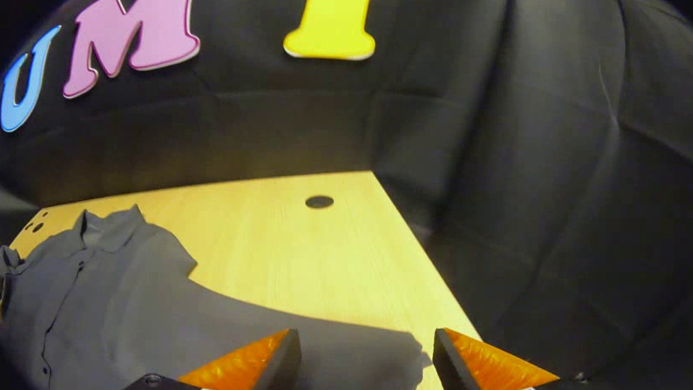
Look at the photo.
Can you tell me which is farther away, the spot at 518,51 or the spot at 140,153? Answer: The spot at 140,153.
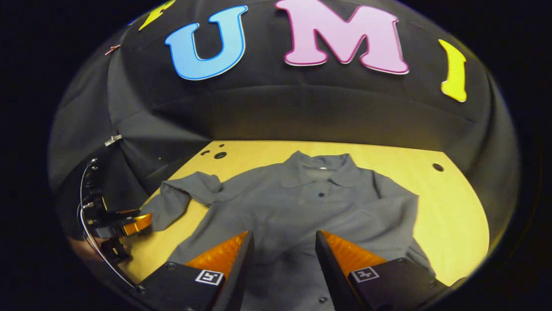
Can you tell me which is farther away, the spot at 322,282 or the spot at 308,136? Answer: The spot at 308,136.
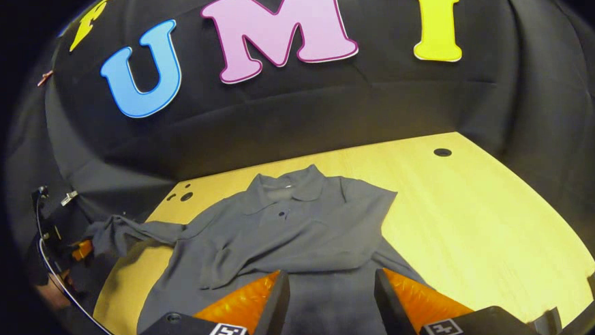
Can you tell me which is farther away, the spot at 449,194 or the spot at 352,317? Answer: The spot at 449,194.
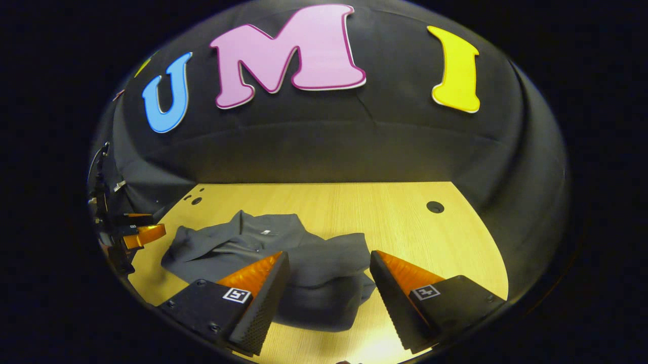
Can you tell me which is farther away, the spot at 221,227 or the spot at 384,181? Answer: The spot at 384,181.
